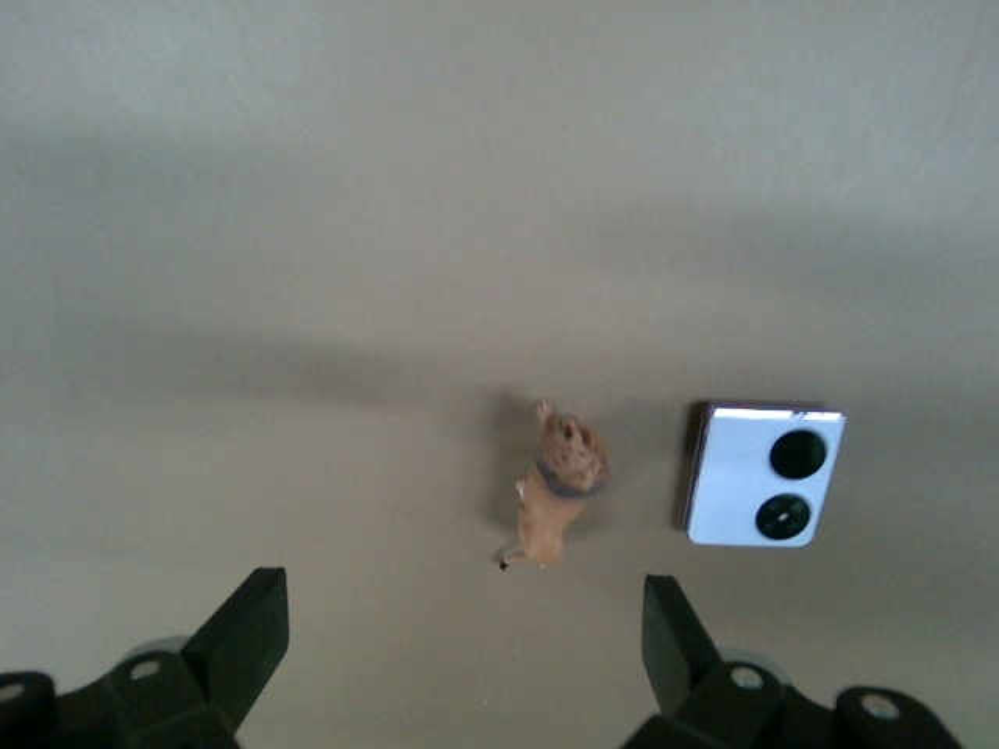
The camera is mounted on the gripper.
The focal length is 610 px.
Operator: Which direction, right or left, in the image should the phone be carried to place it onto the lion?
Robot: left
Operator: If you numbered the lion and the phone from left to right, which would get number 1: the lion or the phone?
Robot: the lion
